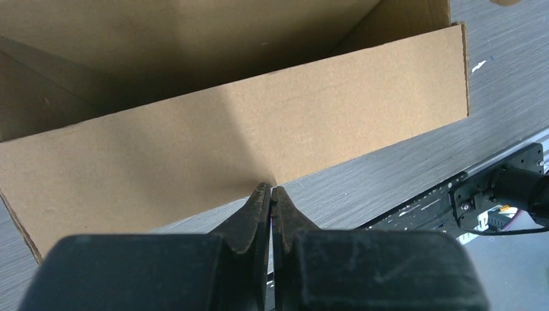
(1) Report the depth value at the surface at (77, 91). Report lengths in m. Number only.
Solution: 0.208
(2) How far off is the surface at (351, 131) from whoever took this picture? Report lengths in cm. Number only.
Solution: 15.9
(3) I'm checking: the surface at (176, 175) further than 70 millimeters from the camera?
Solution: yes
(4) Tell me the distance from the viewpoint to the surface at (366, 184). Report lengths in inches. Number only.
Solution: 15.6
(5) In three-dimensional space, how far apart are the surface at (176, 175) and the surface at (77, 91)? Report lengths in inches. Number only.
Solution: 5.4
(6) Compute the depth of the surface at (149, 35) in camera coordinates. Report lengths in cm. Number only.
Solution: 16.9
